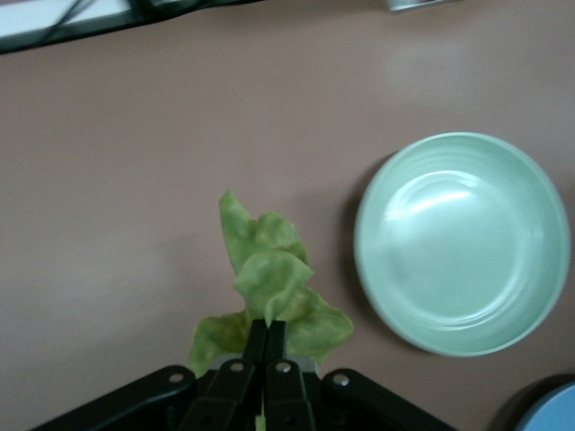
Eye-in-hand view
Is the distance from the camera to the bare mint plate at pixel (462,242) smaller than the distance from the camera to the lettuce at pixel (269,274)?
no
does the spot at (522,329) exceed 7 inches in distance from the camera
yes
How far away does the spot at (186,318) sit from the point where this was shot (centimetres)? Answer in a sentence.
In camera coordinates, the spot at (186,318) has a depth of 30.3 centimetres.
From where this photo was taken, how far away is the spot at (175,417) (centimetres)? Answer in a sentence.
From where the picture was taken, the spot at (175,417) is about 10.7 centimetres away.
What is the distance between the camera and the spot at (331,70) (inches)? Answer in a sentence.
The camera is separated from the spot at (331,70) by 13.0 inches.
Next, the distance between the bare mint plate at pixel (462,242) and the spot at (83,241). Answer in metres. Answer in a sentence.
The vector from the bare mint plate at pixel (462,242) to the spot at (83,241) has a length of 0.339 metres.
